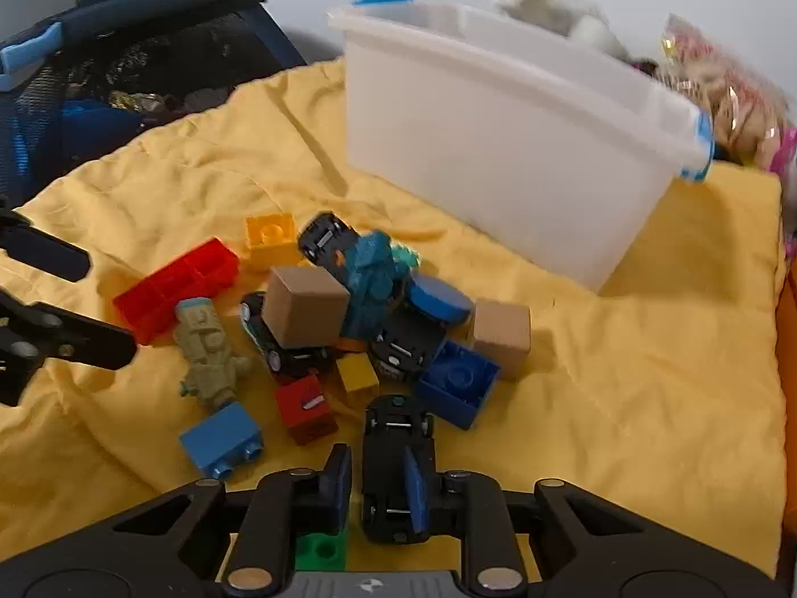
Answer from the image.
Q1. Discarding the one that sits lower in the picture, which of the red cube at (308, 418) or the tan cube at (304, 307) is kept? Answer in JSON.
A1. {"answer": "the tan cube"}

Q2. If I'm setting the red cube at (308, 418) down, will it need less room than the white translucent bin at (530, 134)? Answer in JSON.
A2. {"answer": "yes"}

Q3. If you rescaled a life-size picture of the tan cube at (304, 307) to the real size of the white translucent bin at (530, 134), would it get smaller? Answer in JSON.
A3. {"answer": "no"}

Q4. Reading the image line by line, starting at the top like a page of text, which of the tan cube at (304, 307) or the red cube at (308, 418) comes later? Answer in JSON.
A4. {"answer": "the red cube"}

